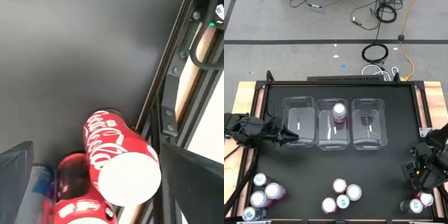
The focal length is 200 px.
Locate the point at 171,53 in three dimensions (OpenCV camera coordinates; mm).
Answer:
(73, -73, 266)

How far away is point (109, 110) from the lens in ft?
0.91

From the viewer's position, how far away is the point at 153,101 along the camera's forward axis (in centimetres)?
27.8

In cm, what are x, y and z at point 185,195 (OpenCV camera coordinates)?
(3.1, 3.6, 9.2)

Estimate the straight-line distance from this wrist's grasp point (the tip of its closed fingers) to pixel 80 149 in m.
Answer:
0.19

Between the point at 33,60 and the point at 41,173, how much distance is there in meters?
0.15

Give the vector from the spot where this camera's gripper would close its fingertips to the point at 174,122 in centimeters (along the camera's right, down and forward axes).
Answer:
(7.9, -0.8, 13.9)

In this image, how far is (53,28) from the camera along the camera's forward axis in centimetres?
24.1

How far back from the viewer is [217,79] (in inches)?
11.12

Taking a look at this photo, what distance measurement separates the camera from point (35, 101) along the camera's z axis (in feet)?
0.85

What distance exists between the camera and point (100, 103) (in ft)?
0.91

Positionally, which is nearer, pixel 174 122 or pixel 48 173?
pixel 174 122

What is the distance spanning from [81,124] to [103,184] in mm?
120

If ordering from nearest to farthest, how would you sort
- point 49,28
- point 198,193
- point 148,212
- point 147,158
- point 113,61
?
point 198,193, point 147,158, point 49,28, point 113,61, point 148,212

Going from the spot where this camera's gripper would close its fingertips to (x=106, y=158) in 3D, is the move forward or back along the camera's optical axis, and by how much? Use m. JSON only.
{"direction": "forward", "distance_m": 0.065}

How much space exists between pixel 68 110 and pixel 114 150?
0.391 ft

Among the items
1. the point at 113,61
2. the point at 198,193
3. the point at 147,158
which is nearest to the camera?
the point at 198,193

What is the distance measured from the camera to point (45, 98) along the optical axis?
26.1 centimetres

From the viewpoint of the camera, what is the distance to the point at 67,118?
0.28 m

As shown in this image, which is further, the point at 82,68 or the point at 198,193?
the point at 82,68

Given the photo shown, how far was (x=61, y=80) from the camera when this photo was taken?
25.9 cm

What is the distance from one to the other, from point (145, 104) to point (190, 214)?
0.688 ft

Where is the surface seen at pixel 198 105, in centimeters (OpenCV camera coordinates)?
(11.1, -0.9, 28.6)

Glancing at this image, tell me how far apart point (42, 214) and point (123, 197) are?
97 mm

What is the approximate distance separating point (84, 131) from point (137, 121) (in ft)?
0.26

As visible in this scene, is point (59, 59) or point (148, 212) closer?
point (59, 59)

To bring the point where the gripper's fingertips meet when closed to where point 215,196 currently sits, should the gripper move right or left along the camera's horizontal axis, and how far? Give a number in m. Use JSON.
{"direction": "right", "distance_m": 0.044}
